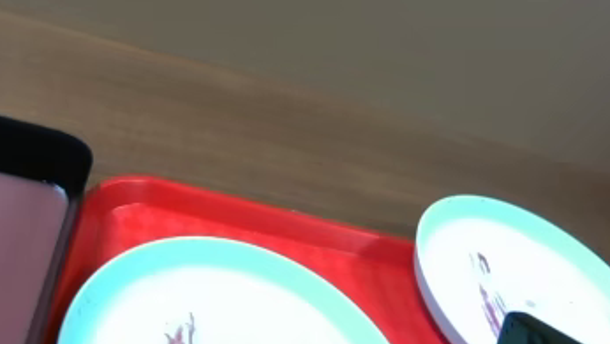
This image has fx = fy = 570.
From this vantage point, how far off is the spot at x=549, y=239?
From the lens, the spot at x=549, y=239 is about 0.491 meters away.

What's the z-distance of the spot at x=582, y=136 from the camera?
The distance between the lens and the spot at x=582, y=136 is 0.760 meters.

Where along the depth axis is the spot at x=443, y=290, counting from the camera?
The depth of the spot at x=443, y=290 is 0.412 meters.

